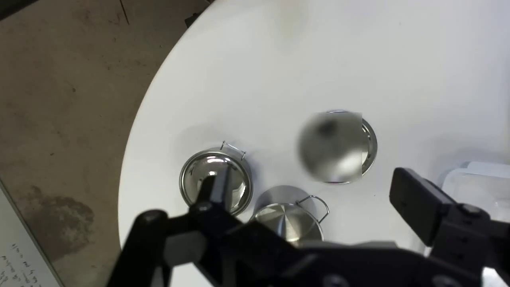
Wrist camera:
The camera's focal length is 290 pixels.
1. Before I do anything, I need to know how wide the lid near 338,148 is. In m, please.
0.103 metres wide.
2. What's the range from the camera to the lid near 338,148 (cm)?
Roughly 38.9 centimetres.
